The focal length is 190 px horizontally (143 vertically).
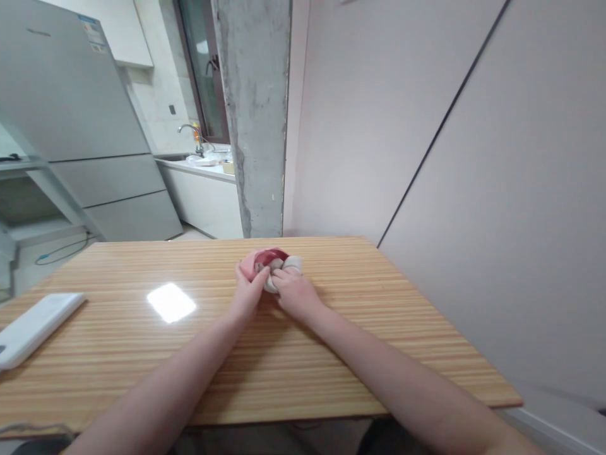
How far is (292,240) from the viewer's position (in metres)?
0.62

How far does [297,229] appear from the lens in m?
0.81

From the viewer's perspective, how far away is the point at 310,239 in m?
0.63

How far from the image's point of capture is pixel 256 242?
595mm

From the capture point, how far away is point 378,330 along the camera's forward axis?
14.94 inches

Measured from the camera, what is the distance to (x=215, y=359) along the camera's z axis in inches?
10.11

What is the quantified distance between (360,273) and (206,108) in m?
2.22

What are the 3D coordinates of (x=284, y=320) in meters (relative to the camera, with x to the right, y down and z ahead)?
(-0.036, 0.228, 0.365)

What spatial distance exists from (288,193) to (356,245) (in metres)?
0.35

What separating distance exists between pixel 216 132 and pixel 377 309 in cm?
219.3

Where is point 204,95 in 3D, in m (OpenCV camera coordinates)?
(-0.872, -1.544, 1.584)

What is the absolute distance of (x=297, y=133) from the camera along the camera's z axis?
2.018 feet

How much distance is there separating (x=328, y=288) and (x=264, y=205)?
51.9 cm

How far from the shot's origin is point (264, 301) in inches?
15.64

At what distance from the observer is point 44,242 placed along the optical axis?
1492mm

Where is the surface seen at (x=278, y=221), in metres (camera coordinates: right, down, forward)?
(-0.106, -0.031, 0.814)
